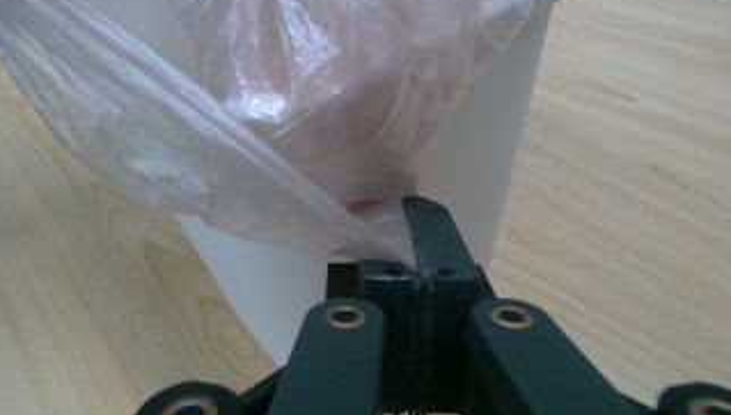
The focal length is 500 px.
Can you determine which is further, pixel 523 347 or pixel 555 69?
pixel 555 69

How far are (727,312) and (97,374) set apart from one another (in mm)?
282

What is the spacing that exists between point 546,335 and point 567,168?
24.2cm

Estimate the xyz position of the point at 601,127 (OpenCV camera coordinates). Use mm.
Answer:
(145, -50, 309)

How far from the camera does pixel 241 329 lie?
234 mm

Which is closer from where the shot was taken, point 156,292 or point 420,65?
point 420,65

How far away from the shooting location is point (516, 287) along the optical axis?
237 mm

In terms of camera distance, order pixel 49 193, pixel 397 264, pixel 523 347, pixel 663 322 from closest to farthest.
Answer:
pixel 523 347 < pixel 397 264 < pixel 663 322 < pixel 49 193

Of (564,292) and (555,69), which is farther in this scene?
(555,69)

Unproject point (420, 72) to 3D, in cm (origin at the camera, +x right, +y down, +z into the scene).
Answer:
(1.0, -2.5, 9.4)

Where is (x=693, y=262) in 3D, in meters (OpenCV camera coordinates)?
(0.154, 0.026, 0.237)

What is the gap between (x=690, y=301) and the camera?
8.82 inches

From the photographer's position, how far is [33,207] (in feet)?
1.005

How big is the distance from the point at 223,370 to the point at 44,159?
22.5 centimetres

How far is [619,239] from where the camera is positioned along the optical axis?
25.0 cm

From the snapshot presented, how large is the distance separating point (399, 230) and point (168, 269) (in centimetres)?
20.1

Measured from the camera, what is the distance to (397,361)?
8.0 cm

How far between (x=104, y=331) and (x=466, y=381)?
220mm

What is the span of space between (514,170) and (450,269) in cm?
22.2

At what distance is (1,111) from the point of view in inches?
15.24

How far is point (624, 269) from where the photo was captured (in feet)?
0.782

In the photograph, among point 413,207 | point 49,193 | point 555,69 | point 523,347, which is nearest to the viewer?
point 523,347

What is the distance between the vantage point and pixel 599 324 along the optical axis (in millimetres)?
220
